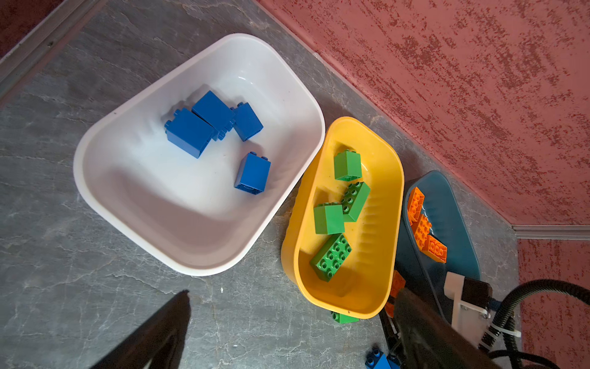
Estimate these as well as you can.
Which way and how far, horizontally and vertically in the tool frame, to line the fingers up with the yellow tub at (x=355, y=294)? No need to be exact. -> 0.10 m right / 0.19 m down.
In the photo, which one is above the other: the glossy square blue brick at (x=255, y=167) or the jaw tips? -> The glossy square blue brick at (x=255, y=167).
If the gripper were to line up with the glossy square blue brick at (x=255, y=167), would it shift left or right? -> Left.
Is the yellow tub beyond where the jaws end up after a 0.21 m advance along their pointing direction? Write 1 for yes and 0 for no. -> 0
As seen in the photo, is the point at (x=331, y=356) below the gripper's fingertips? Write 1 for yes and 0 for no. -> 1.
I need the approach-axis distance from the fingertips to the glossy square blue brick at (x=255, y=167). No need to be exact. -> 0.18 m.
